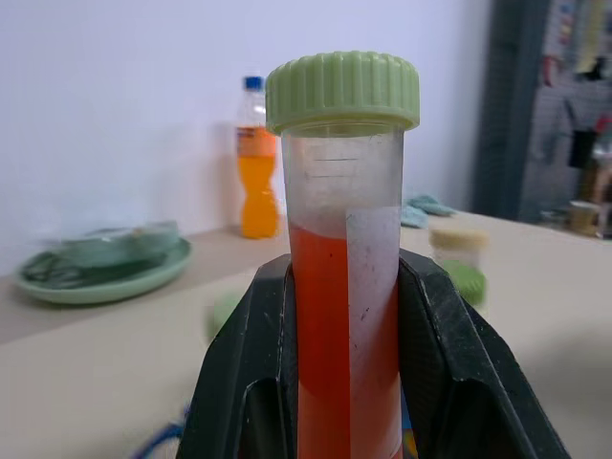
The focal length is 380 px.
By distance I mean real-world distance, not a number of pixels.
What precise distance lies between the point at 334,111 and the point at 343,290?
0.116 feet

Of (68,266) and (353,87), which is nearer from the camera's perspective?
(353,87)

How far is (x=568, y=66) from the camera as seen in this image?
3.566ft

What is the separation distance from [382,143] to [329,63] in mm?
19

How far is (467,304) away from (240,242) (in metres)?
0.534

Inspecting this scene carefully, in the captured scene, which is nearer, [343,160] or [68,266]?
[343,160]

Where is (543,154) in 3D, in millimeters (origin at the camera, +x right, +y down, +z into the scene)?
(728, -245, 1131)

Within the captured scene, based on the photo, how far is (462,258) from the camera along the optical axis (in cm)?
24.1

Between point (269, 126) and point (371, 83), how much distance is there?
0.024m

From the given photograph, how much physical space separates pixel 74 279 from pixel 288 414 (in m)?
0.440

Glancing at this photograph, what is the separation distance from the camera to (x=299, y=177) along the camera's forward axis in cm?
8.0

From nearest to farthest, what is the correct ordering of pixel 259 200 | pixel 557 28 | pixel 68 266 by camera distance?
1. pixel 68 266
2. pixel 259 200
3. pixel 557 28

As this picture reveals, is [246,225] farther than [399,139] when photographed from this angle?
Yes

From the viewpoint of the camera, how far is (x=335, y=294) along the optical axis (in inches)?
3.06

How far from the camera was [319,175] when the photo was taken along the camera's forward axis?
77 millimetres

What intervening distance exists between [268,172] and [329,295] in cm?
52.1

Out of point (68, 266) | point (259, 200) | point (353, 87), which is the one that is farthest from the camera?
point (259, 200)

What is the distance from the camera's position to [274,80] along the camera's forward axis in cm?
7.6

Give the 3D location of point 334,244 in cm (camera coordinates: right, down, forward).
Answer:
(0.6, 0.2, 7.7)

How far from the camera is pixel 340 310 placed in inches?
3.07

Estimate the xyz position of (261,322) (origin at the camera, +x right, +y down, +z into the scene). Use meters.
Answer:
(-0.008, 0.016, 0.067)

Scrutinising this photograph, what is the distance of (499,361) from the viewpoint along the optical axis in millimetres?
60

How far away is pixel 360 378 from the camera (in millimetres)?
81
